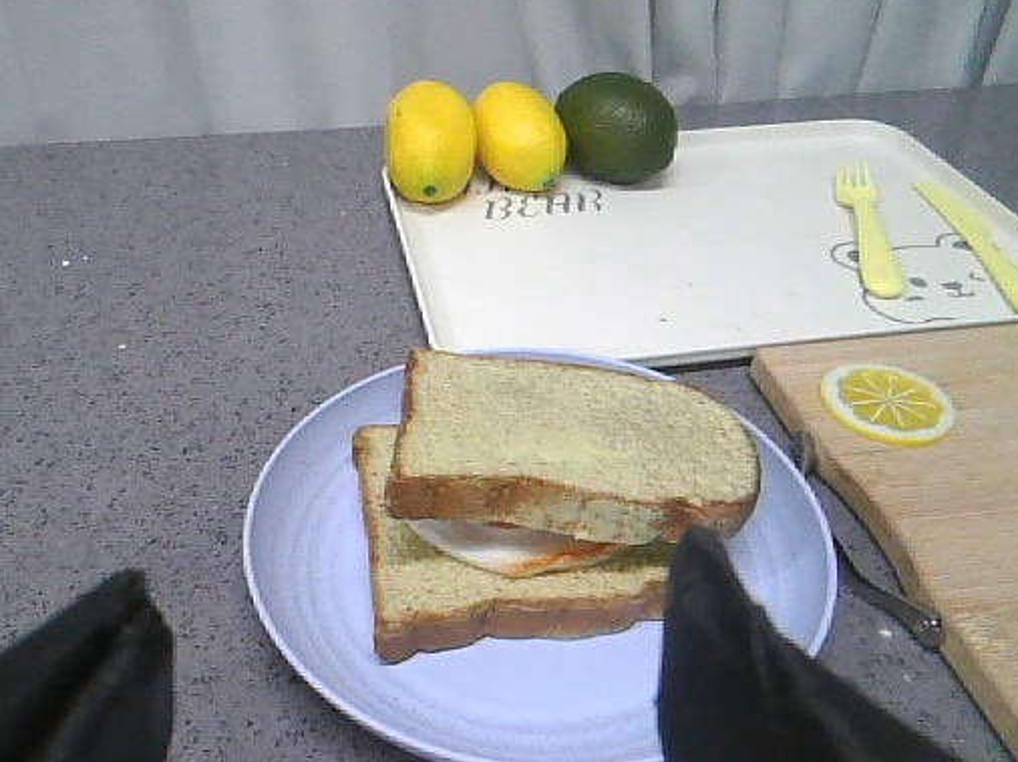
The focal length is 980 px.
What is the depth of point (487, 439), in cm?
37.4
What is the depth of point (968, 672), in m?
0.35
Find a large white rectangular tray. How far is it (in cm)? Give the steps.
Position in the image: (719, 260)
Edges: (415, 285), (1001, 205)
Apparent size = √((1001 - 415)² + (285 - 205)²) = 591 px
True size ≈ 37.7 cm
Depth = focal length × true size / apparent size = 980 × 37.7 / 591 = 62.5 cm
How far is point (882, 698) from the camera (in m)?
0.36
